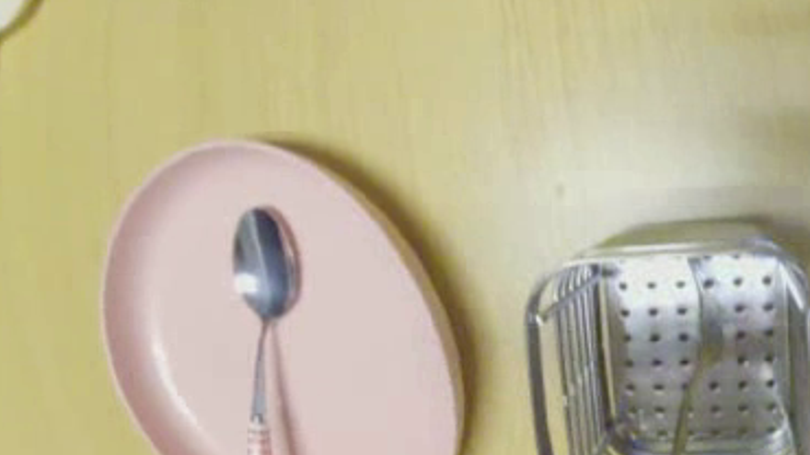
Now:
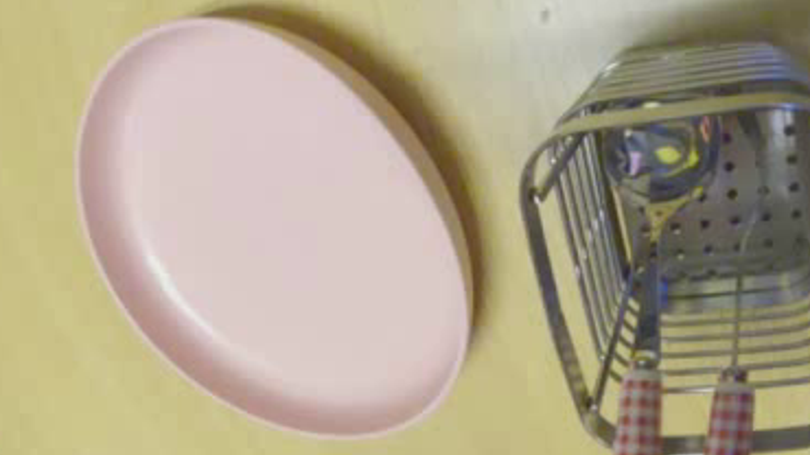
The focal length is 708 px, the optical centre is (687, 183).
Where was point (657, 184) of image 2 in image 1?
[645, 350]
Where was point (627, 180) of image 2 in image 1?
[619, 339]
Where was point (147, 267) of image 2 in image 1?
[154, 361]
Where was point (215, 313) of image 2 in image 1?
[211, 417]
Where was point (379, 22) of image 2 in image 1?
[413, 175]
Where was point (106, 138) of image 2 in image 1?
[141, 232]
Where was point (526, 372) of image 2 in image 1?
out of view
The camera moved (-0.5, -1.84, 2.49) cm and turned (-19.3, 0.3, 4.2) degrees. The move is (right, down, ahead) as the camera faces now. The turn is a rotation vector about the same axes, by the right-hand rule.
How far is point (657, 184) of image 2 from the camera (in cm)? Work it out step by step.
Same point in image 1: (645, 350)
Lens distortion: too large to triangulate
Depth by eye ~ 24.0 cm
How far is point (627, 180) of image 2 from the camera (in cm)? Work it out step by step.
Same point in image 1: (619, 339)
Lens distortion: too large to triangulate
Depth by eye ~ 24.0 cm
